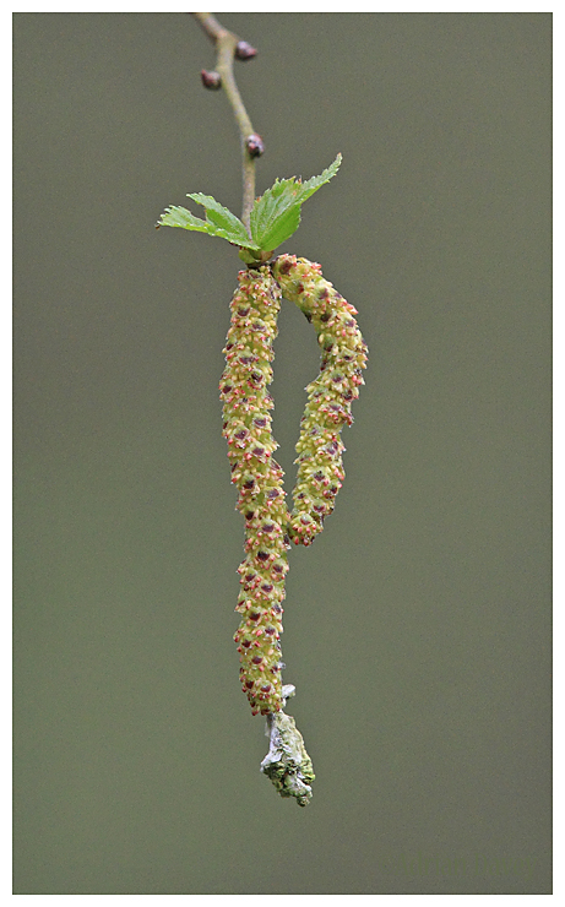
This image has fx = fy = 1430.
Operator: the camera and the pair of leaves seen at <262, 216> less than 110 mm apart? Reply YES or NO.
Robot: NO
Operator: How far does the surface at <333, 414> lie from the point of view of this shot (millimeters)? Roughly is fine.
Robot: 180
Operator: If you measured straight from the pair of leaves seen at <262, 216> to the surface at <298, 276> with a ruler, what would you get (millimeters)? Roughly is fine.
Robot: 9
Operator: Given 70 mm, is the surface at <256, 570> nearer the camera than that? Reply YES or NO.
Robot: NO
